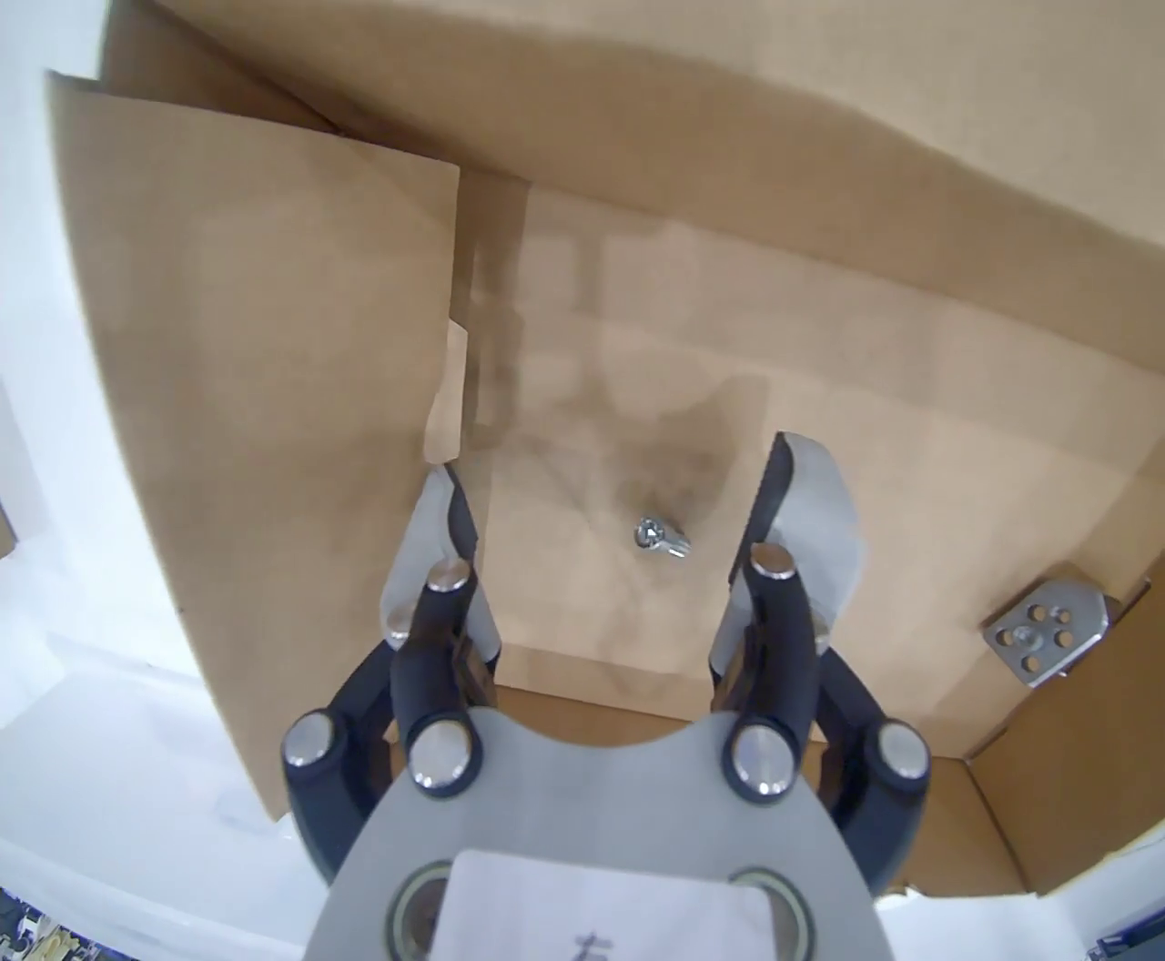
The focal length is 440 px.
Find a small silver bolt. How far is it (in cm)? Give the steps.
Location: (662, 535)
Edge pixels: (635, 529), (689, 542)
Size in the image = sqrt((689 - 635)^2 + (542 - 529)^2) = 56 px
Physical size: about 1.9 cm
Distance = focal length * physical size / size in the image = 440 * 1.9 / 56 = 14.9 cm
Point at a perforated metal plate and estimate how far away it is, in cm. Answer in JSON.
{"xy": [1047, 632], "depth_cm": 15.1}
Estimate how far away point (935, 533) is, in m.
0.151
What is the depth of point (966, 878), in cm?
16.8
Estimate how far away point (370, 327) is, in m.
0.086
